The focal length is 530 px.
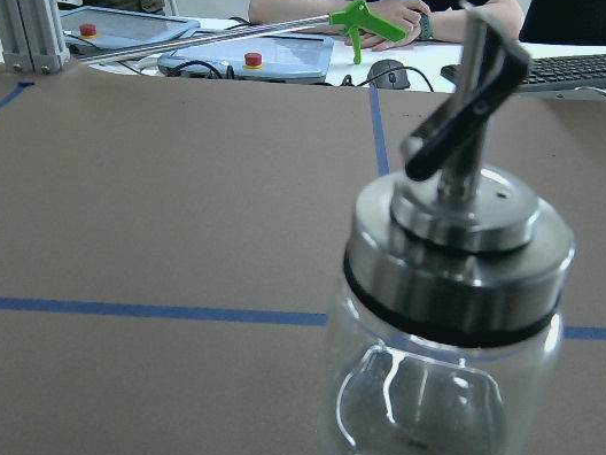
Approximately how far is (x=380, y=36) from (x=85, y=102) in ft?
2.058

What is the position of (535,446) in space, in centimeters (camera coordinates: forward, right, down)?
(26.1, 11.5, 10.8)

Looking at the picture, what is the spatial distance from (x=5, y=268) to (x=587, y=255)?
40.9cm

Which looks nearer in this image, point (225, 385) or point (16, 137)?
point (225, 385)

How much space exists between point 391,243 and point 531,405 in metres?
0.215

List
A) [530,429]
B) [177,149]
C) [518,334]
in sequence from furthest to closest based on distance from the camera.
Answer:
[177,149] → [530,429] → [518,334]

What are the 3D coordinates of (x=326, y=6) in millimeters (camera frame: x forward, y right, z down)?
(1125, 50, -472)

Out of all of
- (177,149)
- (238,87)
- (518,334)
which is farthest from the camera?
(238,87)

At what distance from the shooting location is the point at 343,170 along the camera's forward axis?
0.482 metres

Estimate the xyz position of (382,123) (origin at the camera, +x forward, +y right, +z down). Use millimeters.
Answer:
(570, 86, -112)

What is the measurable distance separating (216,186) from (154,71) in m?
0.585

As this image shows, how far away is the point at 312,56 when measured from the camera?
3.174 feet

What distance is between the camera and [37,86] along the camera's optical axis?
0.607 m

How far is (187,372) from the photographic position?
0.954ft

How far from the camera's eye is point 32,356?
0.296m

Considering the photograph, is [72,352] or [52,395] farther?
[72,352]

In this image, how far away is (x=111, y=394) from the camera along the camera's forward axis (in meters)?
0.278

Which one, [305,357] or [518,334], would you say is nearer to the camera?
[518,334]

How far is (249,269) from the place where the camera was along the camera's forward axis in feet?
1.192

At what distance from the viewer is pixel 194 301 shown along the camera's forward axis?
0.336 metres

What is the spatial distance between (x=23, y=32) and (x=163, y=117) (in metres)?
0.204

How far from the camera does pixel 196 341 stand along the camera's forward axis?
0.309 metres

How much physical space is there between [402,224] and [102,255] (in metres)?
0.299
